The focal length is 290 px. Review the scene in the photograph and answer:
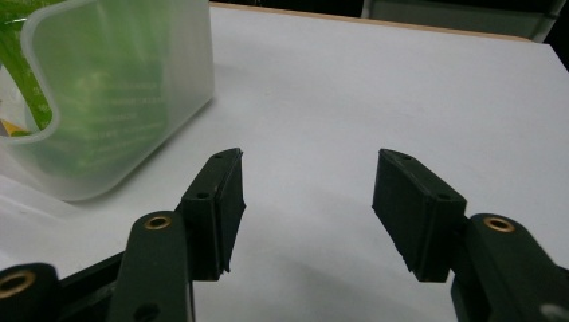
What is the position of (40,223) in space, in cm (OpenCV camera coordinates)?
(-12.2, 3.1, 14.5)

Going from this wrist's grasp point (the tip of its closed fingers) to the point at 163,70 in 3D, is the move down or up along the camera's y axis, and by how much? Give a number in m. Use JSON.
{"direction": "up", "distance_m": 0.056}

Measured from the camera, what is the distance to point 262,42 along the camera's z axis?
0.31m

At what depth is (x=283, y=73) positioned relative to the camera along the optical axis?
25.7 cm

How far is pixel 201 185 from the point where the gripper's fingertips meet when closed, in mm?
46

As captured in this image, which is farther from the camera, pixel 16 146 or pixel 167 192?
pixel 167 192

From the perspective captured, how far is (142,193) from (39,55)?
81 mm

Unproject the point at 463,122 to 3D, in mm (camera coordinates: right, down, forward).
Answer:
(126, -27, 203)

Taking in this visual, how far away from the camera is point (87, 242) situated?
0.14 m

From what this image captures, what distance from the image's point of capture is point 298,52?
28.7 cm

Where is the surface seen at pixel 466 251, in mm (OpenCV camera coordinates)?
(44, 22, 69)

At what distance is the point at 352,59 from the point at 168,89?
0.18m

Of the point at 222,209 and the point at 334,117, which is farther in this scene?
the point at 334,117

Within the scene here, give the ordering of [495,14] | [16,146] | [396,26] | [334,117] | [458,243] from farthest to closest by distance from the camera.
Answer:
[495,14] → [396,26] → [334,117] → [16,146] → [458,243]

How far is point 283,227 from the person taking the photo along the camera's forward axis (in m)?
0.14

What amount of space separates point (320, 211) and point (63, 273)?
0.369 feet

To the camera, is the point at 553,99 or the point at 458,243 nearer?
the point at 458,243

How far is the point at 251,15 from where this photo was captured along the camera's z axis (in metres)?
0.37

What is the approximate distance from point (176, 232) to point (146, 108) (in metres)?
0.11

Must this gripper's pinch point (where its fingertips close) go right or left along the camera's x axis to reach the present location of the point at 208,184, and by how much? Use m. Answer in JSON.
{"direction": "left", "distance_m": 0.029}

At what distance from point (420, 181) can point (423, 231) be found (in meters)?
0.01

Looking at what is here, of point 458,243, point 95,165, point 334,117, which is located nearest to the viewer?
point 458,243

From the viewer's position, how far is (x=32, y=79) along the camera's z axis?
0.356 ft

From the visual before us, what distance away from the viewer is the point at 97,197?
15.7 cm

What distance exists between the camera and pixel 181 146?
0.613 feet

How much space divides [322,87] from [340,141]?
0.225ft

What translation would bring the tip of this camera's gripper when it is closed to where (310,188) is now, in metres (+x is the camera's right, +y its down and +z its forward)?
(0.006, 0.009, 0.048)
